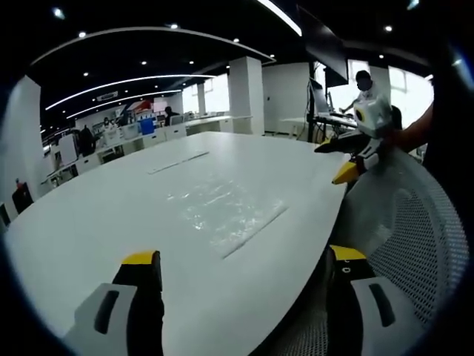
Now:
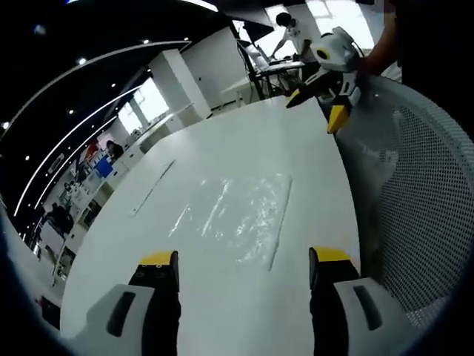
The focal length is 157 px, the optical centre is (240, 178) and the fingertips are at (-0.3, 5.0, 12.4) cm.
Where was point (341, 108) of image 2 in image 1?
[352, 166]
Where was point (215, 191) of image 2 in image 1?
[224, 189]
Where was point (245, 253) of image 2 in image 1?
[213, 239]
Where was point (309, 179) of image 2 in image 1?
[299, 215]
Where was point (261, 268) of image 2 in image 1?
[217, 255]
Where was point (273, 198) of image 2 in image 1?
[262, 214]
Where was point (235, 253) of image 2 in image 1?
[206, 236]
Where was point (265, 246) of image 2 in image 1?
[231, 242]
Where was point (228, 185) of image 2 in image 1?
[234, 190]
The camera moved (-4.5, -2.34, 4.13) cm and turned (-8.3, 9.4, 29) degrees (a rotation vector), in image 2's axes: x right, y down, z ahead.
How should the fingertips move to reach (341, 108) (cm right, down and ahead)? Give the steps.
Match in image 1: (352, 166)
Lens distortion: too large to triangulate
Estimated depth ≈ 19.0 cm
Right of the camera ≈ 15.8 cm
Down from the camera ≈ -10.9 cm
From the fingertips = (right, down, depth) - fingertips = (15.8, -10.9, 19.0) - (-0.3, 5.0, 12.4) = (16.1, -15.9, 6.6) cm
If I closed now, would that point be between the fingertips? no
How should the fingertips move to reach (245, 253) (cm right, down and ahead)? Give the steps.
Match in image 1: (213, 239)
Lens distortion: small
Corrected for the turn = (213, 239) rotated by (8.3, -9.4, -29) degrees = (216, 228)
Disparity in x = 216 - 245 = -29 px
Pixels from centre = 216 - 240 = -24 px
Depth = (focal length * move right - pixels from centre * move ahead) / disparity = (157 * (-4.5) - (-24) * 4.13) / (-29) = (-706.5 - (-99.12)) / (-29) = -607.38 / (-29) = 20.9 cm
Right of the camera ≈ 0.7 cm
Down from the camera ≈ 10.8 cm
From the fingertips = (right, down, depth) - fingertips = (0.7, 10.8, 20.9) - (-0.3, 5.0, 12.4) = (1.0, 5.8, 8.5) cm
If I closed now, would that point be between the fingertips? no
